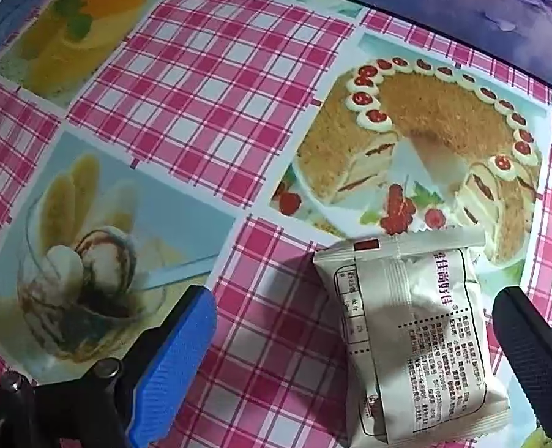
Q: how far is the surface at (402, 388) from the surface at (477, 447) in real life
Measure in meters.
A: The distance is about 0.051 meters.
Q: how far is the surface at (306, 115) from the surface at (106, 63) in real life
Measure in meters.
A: The distance is about 0.127 meters.
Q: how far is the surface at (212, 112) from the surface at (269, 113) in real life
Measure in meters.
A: The distance is about 0.028 meters.
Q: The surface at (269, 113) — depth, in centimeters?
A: The surface at (269, 113) sits about 17.2 centimeters away.
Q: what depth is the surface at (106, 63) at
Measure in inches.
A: 7.6 inches, roughly.
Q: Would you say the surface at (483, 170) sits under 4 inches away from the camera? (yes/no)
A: No.
